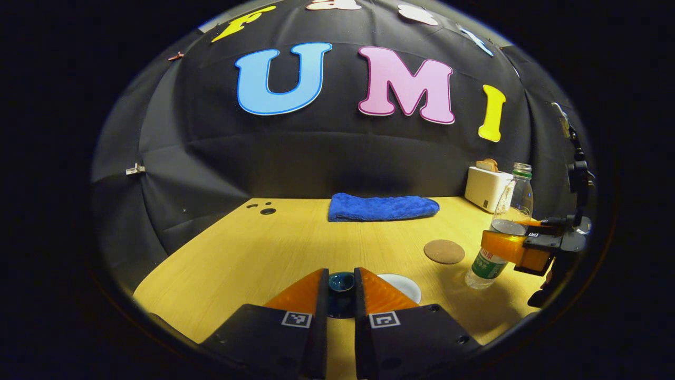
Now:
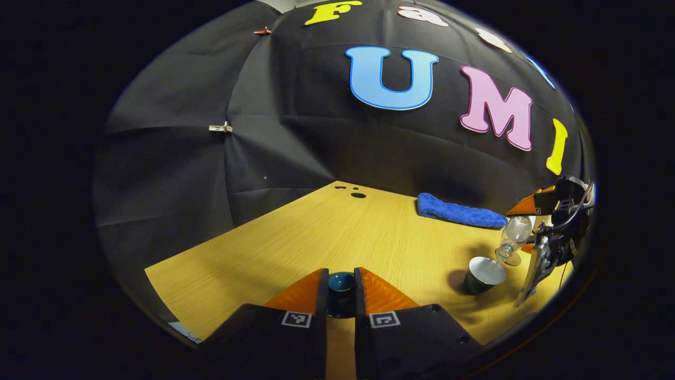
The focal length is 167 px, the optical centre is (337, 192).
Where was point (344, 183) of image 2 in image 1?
[257, 200]
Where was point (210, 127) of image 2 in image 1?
[126, 172]
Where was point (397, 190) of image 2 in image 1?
[313, 195]
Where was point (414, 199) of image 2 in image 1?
[328, 203]
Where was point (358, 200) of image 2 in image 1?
[267, 216]
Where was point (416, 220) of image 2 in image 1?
[327, 227]
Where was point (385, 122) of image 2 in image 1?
[276, 128]
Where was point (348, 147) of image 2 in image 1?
[248, 162]
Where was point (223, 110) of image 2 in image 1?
[135, 150]
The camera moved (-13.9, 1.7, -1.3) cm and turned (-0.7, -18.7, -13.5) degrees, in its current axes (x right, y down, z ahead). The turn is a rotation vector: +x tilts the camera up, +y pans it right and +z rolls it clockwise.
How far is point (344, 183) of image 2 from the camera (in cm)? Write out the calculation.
Same point in image 1: (257, 200)
Lens distortion: too large to triangulate
Depth ≈ 70.2 cm
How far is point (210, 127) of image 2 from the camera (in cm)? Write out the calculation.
Same point in image 1: (126, 172)
Lens distortion: too large to triangulate
Depth ≈ 42.7 cm
